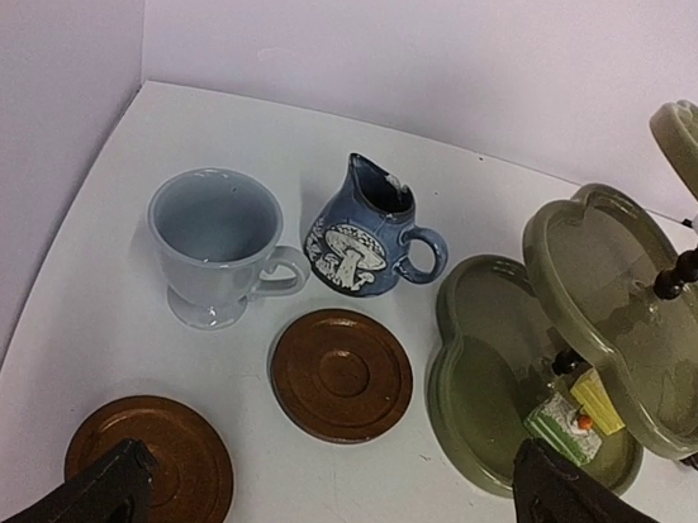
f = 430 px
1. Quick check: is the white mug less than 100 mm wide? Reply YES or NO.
YES.
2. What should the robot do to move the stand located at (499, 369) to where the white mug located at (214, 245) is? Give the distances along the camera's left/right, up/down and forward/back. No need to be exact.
Left by 241 mm, up by 112 mm and back by 40 mm.
